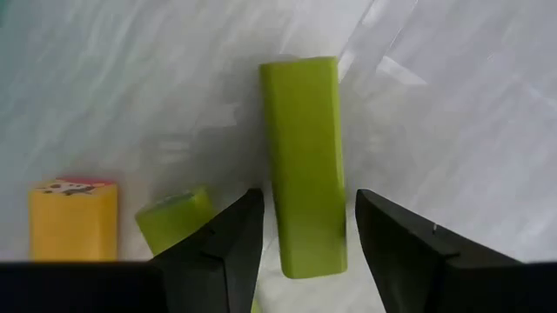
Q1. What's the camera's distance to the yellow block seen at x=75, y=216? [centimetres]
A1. 9.7 centimetres

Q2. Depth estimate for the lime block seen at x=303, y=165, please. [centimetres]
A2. 9.5 centimetres

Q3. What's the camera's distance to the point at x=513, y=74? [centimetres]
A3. 11.1 centimetres

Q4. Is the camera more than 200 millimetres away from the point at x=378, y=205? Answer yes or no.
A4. no

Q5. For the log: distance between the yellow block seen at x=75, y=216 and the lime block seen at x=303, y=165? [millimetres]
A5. 81 millimetres

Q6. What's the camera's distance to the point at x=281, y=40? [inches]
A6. 4.0 inches

